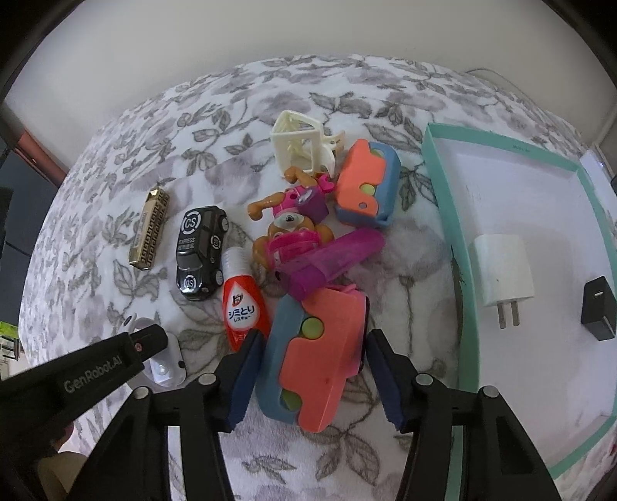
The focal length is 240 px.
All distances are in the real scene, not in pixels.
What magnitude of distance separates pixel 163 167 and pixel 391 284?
271mm

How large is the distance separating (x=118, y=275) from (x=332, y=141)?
0.24 m

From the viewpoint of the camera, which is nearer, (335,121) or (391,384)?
(391,384)

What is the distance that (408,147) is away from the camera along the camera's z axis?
0.18m

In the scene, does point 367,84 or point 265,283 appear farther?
point 367,84

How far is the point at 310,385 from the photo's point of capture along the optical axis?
96mm

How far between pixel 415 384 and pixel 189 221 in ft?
0.56

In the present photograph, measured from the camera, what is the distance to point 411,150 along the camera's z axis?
17.8cm

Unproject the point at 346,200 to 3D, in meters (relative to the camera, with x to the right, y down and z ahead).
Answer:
(0.022, -0.046, 0.147)

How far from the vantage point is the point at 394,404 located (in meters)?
0.07

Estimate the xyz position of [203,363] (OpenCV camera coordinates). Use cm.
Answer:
(-7.7, 6.6, 14.7)

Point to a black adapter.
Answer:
[597,308]

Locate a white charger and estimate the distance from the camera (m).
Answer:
(501, 269), 0.108 m

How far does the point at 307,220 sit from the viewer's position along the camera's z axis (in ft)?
0.46

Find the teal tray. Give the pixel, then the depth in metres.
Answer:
(443, 185), 0.137 metres

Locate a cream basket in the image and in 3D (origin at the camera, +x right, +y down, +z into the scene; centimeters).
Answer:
[301,146], at (-0.8, -8.8, 15.1)

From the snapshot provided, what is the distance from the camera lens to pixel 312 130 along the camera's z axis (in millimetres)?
138

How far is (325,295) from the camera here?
0.351 feet

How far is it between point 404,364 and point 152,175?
0.30m

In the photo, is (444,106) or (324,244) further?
(444,106)

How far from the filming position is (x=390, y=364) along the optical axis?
8.3 centimetres
